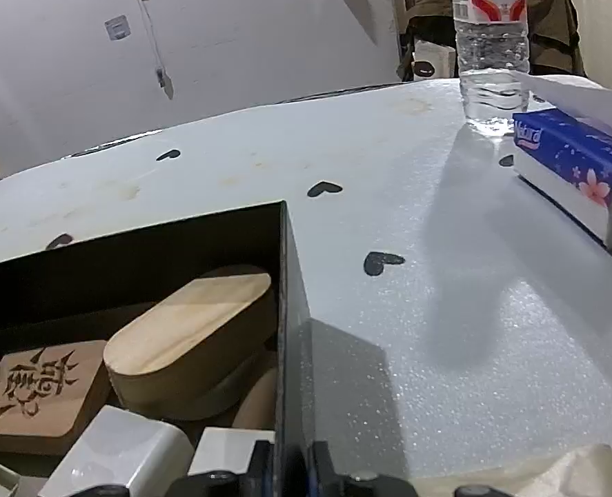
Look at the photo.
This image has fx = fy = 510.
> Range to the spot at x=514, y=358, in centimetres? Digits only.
22.0
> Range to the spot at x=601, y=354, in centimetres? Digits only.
21.1
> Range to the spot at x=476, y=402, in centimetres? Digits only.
20.3
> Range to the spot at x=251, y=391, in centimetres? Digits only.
20.4
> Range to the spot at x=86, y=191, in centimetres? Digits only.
51.2
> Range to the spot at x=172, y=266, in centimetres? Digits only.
25.1
